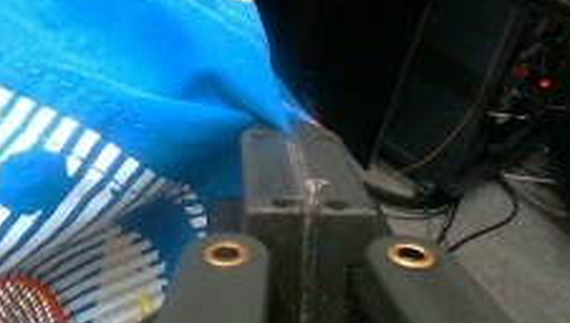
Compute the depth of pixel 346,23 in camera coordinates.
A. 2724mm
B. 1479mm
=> B. 1479mm
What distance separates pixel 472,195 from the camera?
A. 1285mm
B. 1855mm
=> B. 1855mm
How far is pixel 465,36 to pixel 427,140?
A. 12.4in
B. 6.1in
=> A. 12.4in
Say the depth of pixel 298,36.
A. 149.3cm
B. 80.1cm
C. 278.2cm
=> A. 149.3cm
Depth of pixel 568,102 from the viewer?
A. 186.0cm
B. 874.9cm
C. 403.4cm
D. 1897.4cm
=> A. 186.0cm
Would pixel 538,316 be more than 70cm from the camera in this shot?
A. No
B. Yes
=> B. Yes
